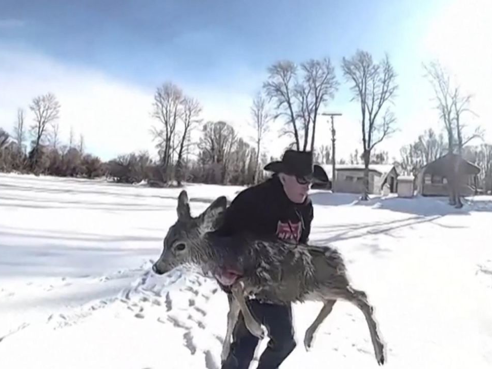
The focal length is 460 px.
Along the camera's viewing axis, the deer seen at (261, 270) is 232 cm out.
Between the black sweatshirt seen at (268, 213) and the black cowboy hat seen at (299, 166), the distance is 30 cm.
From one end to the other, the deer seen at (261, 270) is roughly 114 cm.
